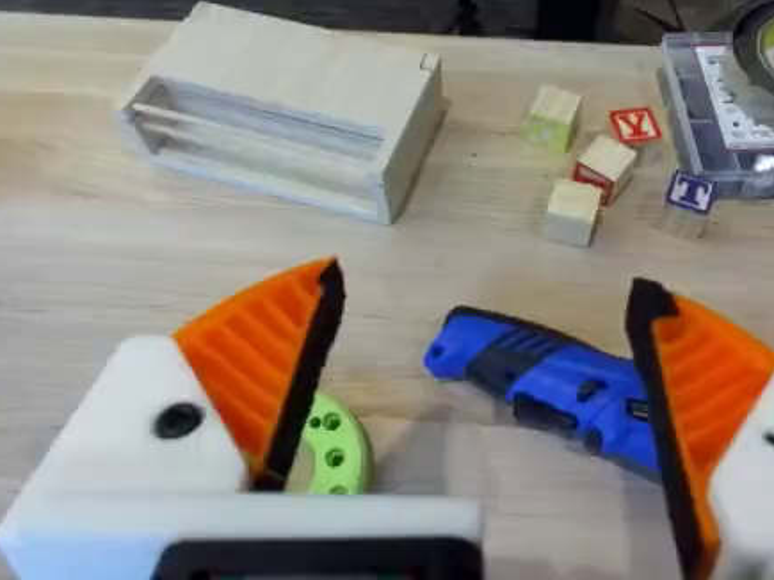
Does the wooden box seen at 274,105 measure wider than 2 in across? yes
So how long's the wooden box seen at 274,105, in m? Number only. 0.19
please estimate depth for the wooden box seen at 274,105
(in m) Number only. 0.42
